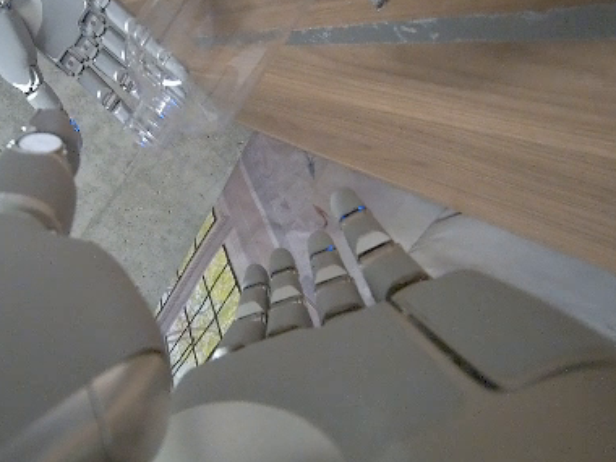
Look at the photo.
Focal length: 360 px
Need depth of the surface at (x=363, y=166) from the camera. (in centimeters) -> approximately 56.5 cm
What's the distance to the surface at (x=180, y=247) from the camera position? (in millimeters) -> approximately 945 mm
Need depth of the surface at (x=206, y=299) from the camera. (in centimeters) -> approximately 68.4 cm
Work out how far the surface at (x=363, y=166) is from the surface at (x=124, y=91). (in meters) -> approximately 0.348 m
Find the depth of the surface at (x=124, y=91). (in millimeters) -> approximately 348 mm
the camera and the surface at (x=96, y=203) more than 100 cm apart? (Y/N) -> N
